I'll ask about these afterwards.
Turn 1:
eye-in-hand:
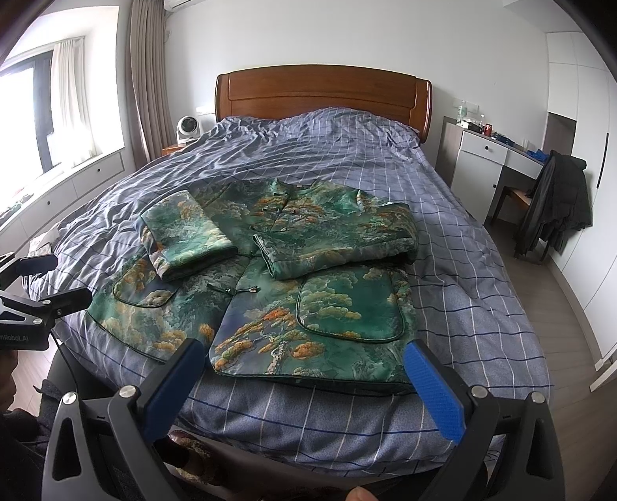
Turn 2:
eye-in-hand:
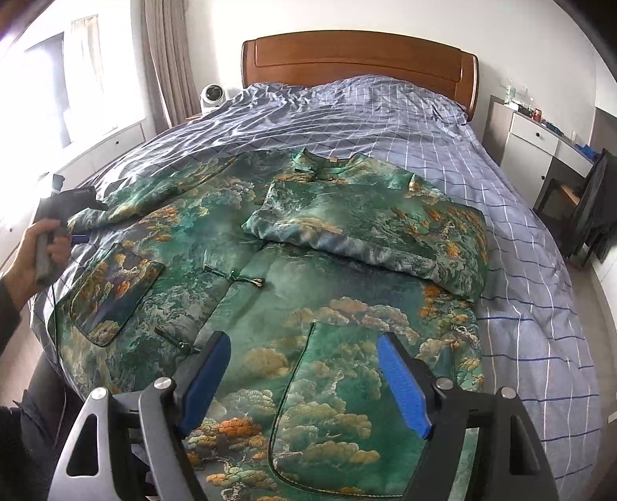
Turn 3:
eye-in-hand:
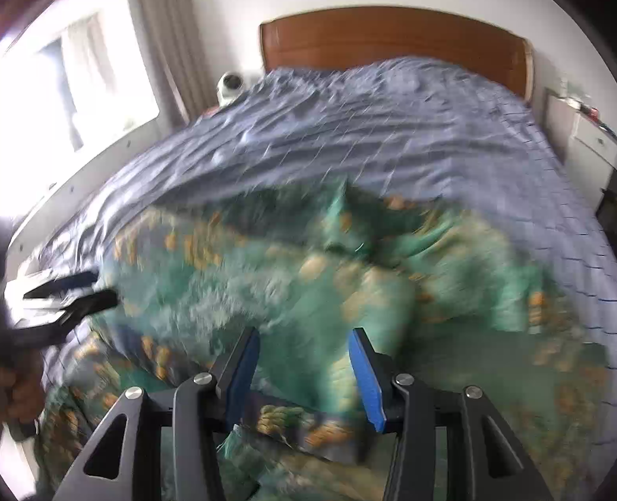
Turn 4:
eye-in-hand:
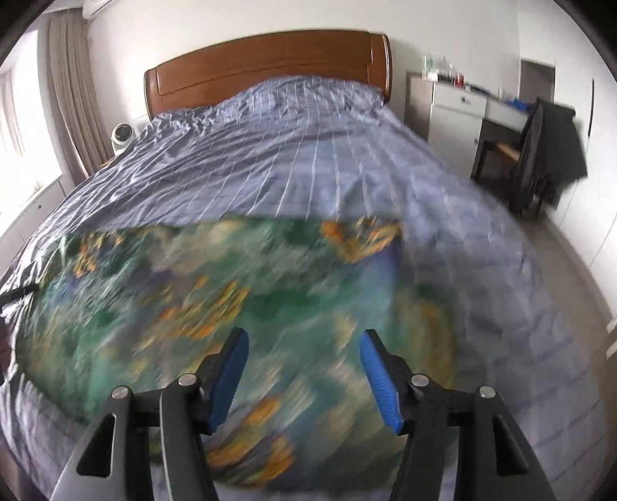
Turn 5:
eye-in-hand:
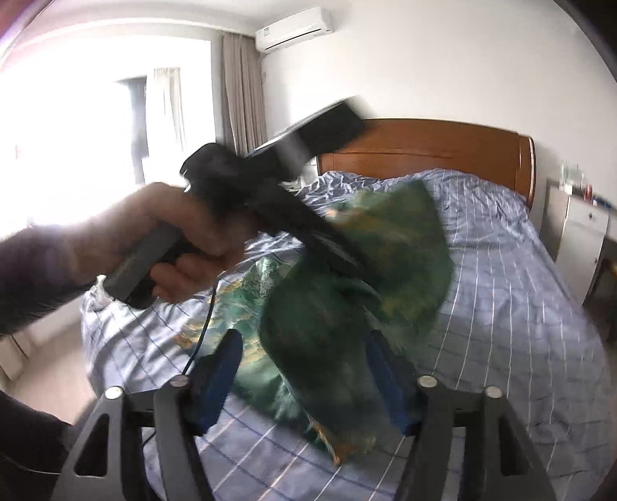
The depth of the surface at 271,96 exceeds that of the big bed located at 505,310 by 1928 mm.
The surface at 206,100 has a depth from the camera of 2073 mm.
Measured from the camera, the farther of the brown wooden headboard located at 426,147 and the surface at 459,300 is the brown wooden headboard located at 426,147.
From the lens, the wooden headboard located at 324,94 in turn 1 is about 1768 mm away.
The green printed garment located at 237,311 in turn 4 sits 181 mm from the camera.
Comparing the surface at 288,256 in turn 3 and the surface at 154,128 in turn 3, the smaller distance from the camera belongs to the surface at 288,256 in turn 3.
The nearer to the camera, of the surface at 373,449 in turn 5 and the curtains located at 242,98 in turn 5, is the surface at 373,449 in turn 5.
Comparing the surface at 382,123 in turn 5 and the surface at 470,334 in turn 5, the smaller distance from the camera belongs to the surface at 470,334 in turn 5.
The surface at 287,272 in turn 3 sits 207 mm from the camera.
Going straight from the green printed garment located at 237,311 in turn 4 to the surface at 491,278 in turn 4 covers 283 mm.
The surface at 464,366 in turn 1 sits 272 mm from the camera.
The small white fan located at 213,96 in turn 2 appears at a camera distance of 1880 mm.
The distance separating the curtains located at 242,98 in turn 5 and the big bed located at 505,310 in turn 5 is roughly 2783 mm.
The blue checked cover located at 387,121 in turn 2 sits 1001 mm from the camera.
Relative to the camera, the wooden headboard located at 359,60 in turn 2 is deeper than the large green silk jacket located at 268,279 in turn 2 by 1144 mm.
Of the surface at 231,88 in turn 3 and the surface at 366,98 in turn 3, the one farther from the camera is the surface at 231,88 in turn 3.
